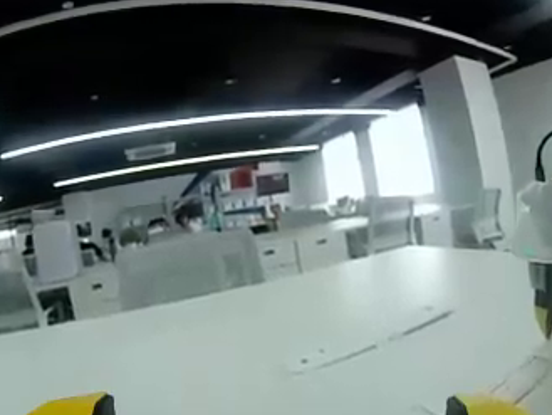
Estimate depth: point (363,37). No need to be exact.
3.3 m

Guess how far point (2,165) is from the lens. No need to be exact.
4.1 m

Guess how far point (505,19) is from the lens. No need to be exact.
2.8 m

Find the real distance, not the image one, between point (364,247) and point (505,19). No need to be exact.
2.9 m

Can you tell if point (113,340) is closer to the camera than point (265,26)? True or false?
true

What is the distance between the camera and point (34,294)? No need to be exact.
1.9 m

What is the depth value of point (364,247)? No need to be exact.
2.7 m

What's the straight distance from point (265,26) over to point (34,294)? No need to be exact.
2.9 m

